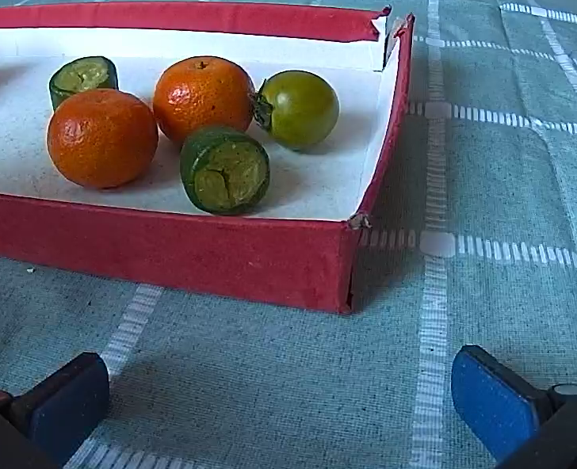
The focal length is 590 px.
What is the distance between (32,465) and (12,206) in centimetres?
12.4

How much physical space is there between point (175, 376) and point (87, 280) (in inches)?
2.06

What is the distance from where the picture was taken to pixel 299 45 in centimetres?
30.9

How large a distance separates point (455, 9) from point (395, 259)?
0.296 metres

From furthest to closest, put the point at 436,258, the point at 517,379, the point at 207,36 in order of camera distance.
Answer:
the point at 207,36, the point at 436,258, the point at 517,379

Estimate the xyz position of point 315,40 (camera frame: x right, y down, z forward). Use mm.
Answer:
(14, -104, 307)

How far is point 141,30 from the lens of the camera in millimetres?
322

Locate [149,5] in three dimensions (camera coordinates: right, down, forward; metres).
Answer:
(-0.080, -0.131, 0.316)

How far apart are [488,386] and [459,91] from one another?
22.0cm

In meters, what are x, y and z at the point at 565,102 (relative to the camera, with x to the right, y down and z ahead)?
(0.153, -0.072, 0.297)

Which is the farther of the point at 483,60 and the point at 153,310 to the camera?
the point at 483,60

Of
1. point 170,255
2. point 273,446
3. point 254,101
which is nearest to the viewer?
point 273,446

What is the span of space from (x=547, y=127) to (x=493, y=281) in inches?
4.85

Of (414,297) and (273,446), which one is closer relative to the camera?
(273,446)

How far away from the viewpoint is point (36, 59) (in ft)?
1.093

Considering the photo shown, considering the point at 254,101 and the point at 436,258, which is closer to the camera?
the point at 436,258

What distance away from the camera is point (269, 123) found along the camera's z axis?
0.233 m

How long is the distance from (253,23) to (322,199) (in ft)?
0.453

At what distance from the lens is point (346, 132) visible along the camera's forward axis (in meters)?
0.259

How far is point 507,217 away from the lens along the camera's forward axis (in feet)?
0.700

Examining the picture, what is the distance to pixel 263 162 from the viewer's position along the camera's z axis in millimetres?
209

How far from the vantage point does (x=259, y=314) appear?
17.7 centimetres

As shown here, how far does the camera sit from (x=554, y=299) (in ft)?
0.588
